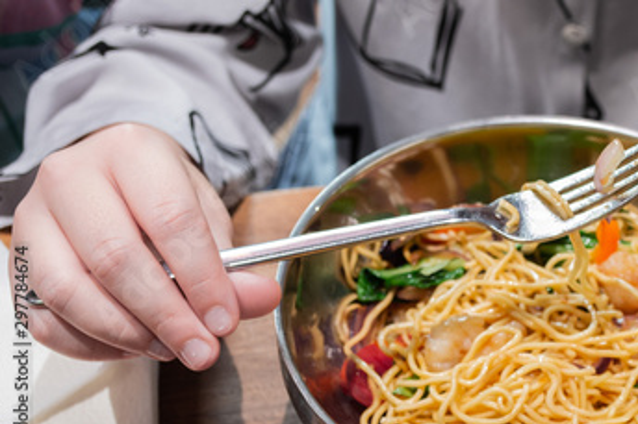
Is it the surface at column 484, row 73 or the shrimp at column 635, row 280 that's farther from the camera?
The surface at column 484, row 73.

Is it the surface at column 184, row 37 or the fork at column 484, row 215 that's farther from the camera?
The surface at column 184, row 37.

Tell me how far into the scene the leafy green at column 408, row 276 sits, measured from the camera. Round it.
About 34 centimetres.

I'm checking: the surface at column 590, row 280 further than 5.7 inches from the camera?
Yes.

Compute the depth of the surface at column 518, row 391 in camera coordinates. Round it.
About 31 centimetres.

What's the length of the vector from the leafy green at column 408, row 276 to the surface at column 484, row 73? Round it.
About 14 centimetres.

